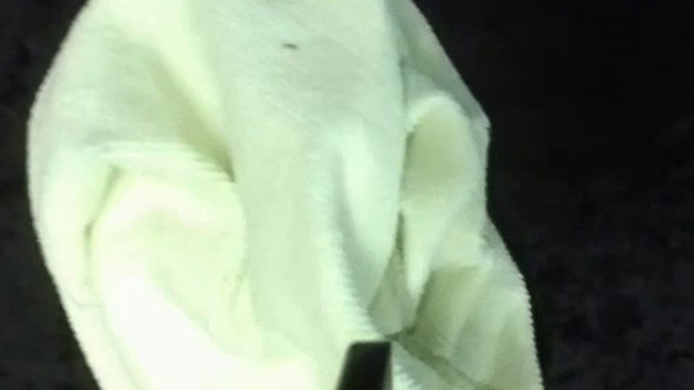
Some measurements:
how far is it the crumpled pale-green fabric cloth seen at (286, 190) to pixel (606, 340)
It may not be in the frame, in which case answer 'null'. About 14.7cm.
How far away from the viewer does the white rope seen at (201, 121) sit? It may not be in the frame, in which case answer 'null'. null
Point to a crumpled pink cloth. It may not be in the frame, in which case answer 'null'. null
